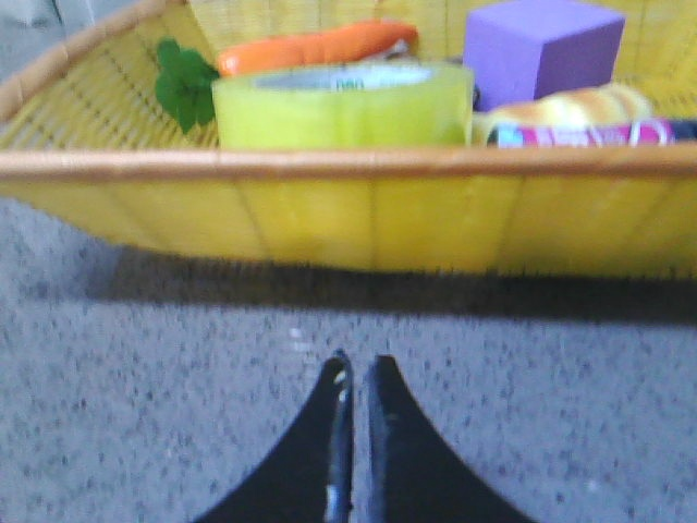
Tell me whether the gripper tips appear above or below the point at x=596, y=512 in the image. Above
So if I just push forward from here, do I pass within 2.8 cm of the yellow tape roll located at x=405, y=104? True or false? False
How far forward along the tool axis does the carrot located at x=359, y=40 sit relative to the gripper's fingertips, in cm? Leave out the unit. 28.9
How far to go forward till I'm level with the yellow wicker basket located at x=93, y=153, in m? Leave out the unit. 0.074
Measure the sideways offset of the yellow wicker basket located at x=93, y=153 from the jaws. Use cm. left 8.2
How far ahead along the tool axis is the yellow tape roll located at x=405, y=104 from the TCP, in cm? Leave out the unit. 10.1
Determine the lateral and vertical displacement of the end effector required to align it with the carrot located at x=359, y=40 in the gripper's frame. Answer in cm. right 0.8, up 7.6
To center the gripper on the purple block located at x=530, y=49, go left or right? right
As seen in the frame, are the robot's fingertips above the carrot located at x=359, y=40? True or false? False
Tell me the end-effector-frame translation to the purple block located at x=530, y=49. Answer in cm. right 9.4, up 7.0, forward 19.7
